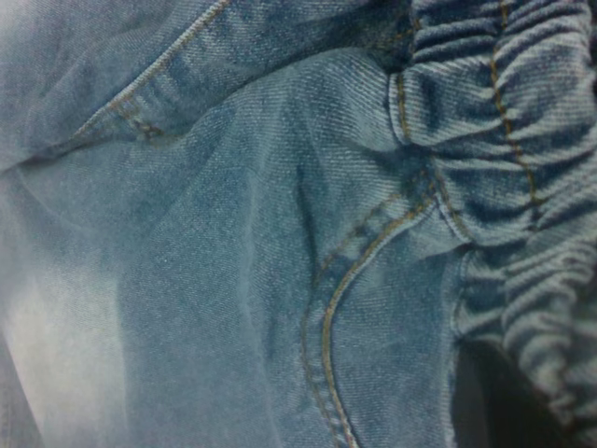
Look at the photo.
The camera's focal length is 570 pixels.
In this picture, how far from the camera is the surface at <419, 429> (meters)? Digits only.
0.163

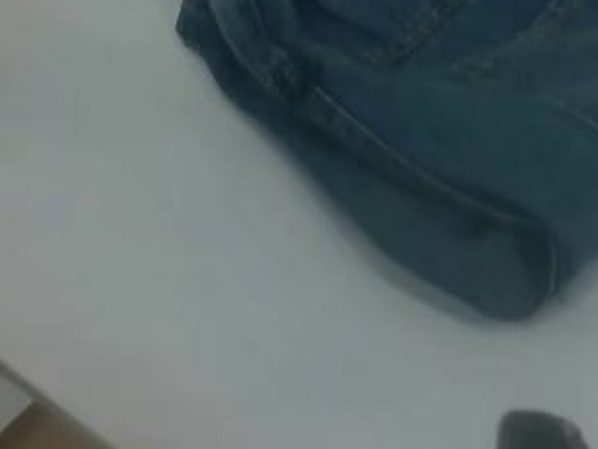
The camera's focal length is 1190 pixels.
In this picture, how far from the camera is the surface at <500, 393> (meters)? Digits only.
0.460

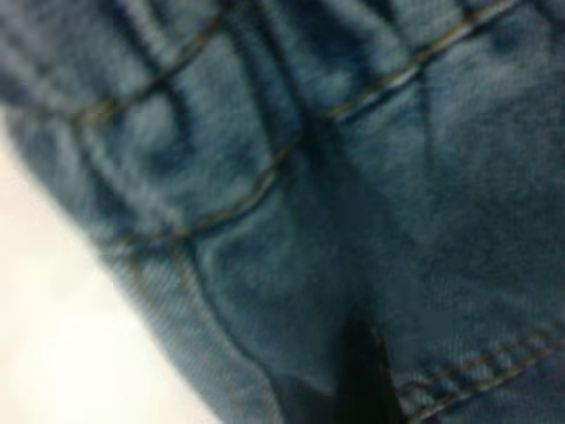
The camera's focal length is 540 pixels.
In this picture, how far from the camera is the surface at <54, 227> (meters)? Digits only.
0.133

